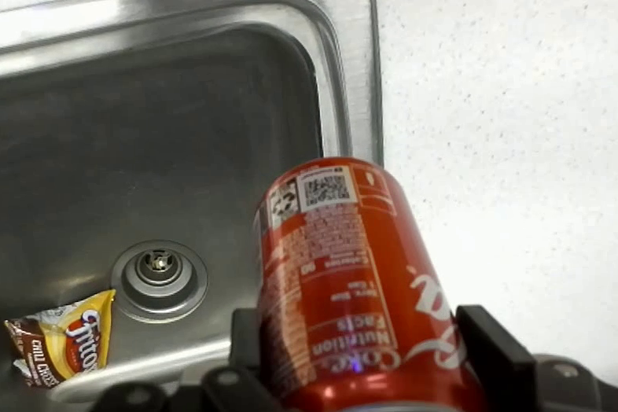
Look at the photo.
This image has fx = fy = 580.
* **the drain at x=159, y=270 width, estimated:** 10.6cm.
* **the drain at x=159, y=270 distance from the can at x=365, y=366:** 53.3cm.
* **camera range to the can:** 12.8cm.
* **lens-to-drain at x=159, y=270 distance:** 64.4cm.
